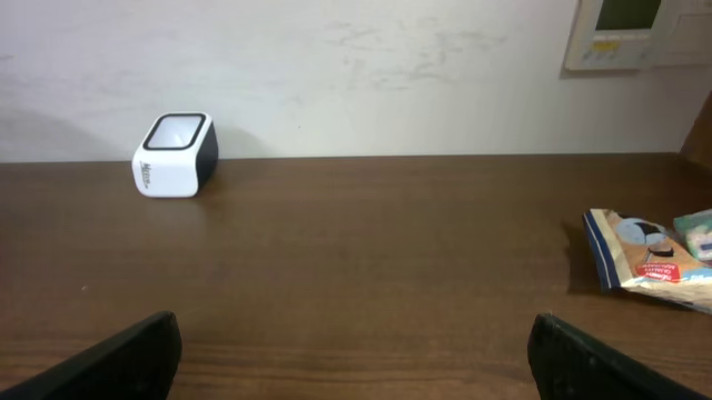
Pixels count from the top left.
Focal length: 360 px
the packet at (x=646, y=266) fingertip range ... 31.7 cm
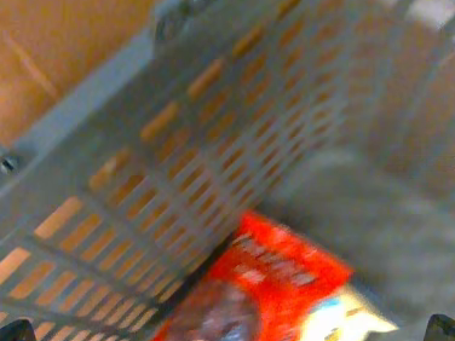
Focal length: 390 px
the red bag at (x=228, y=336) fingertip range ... 23.1 cm
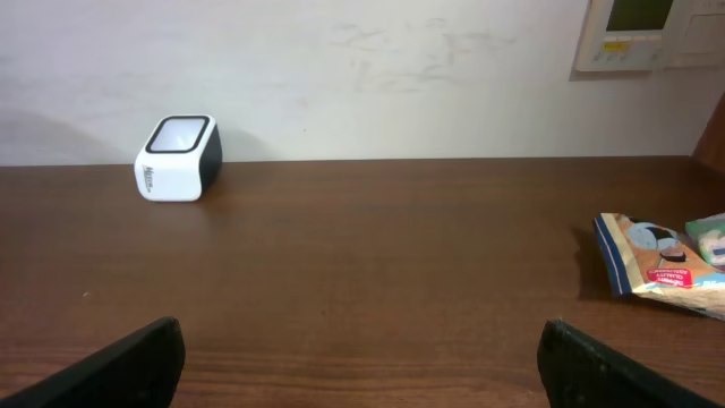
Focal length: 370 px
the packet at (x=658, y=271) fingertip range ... 31.6 cm
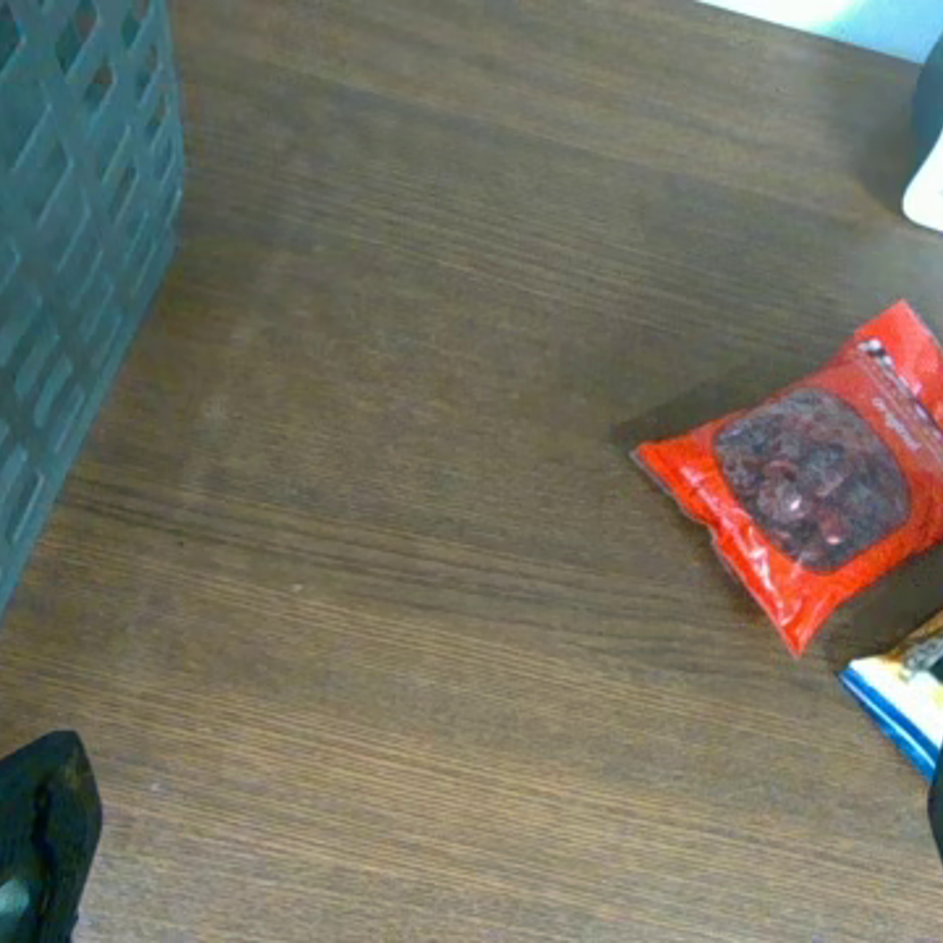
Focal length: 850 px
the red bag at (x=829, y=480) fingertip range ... 31.9 cm
